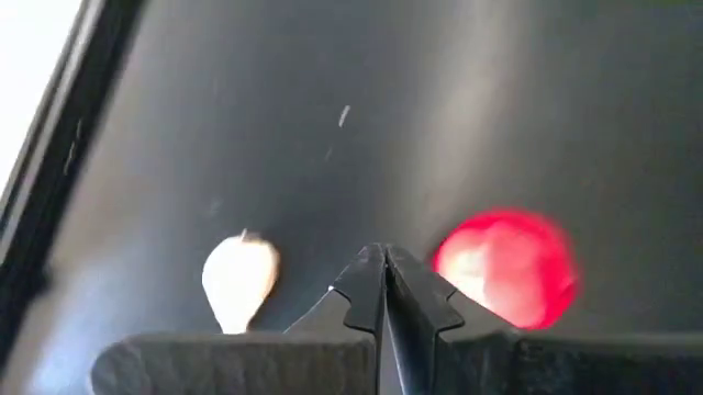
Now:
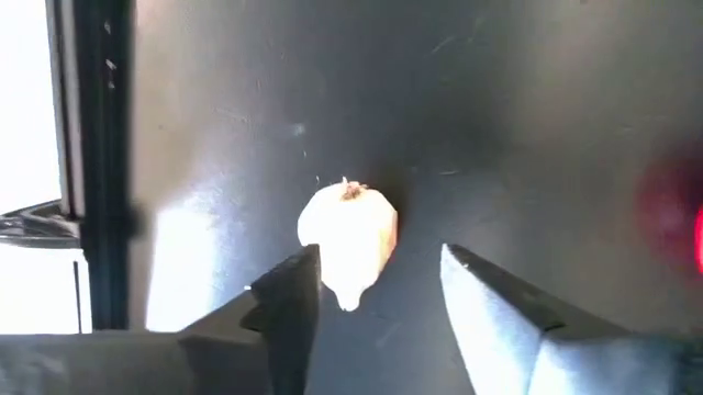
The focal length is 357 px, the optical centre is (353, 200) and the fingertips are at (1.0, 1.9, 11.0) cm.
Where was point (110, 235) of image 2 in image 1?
[13, 290]
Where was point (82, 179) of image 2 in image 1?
[11, 237]
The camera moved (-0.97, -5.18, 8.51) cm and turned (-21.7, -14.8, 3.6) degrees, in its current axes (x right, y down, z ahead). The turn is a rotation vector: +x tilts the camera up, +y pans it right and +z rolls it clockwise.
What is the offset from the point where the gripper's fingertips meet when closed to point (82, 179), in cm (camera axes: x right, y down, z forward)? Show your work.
Match in image 1: (11, 237)
Lens distortion: small
Corrected for the turn = (11, 237) rotated by (21.7, 14.8, -3.6) degrees = (149, 120)
Disparity in x = 149 - 82 = 67 px
Pixels from centre = 149 - 353 = -204 px
Depth = (focal length × move right - pixels from centre × move ahead) / disparity = (357 × (-0.97) - (-204) × 8.51) / 67 = (-346.29 - (-1736.04)) / 67 = 1389.75 / 67 = 20.7 cm
Right of the camera ≈ -15.9 cm
Down from the camera ≈ -1.2 cm
From the fingertips = (right, down, depth) - fingertips = (-15.9, -1.2, 20.7) - (1.0, 1.9, 11.0) = (-16.9, -3.1, 9.7) cm
Between the fingers? no
